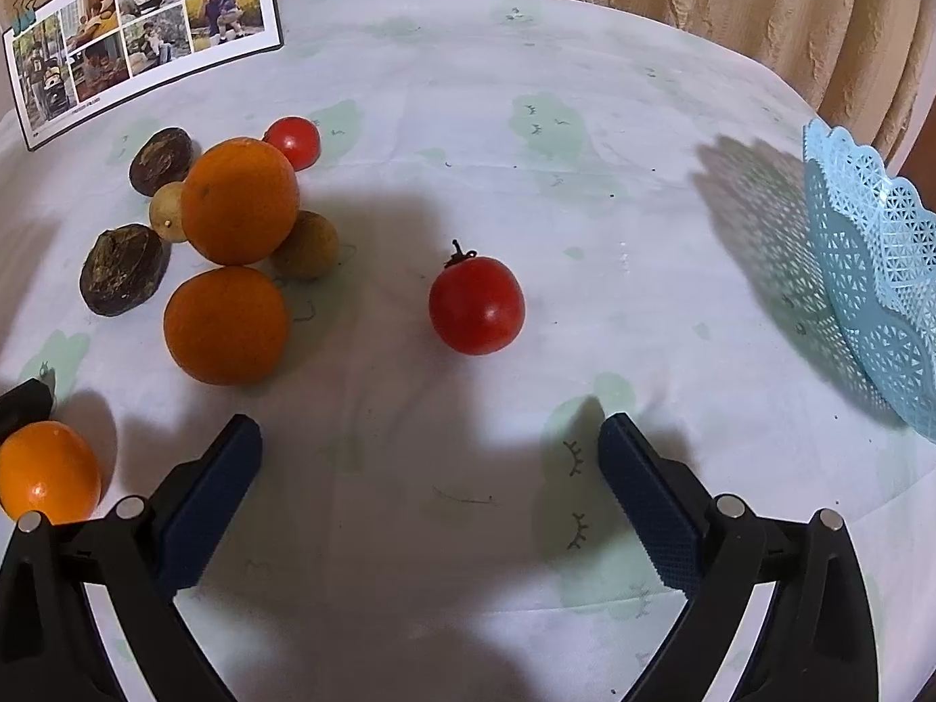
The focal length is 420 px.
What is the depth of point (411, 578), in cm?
9.0
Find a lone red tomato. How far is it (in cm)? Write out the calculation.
Position in the image: (476, 305)
Opposite edges: (454, 350), (499, 260)
Size in pixels = sqrt((499 - 454)^2 + (350 - 260)^2) = 101 px
Physical size ≈ 2.9 cm
Distance from the camera = focal length * physical size / size in pixels = 420 * 2.9 / 101 = 12.1 cm
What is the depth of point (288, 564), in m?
0.091
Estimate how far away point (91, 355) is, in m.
0.126
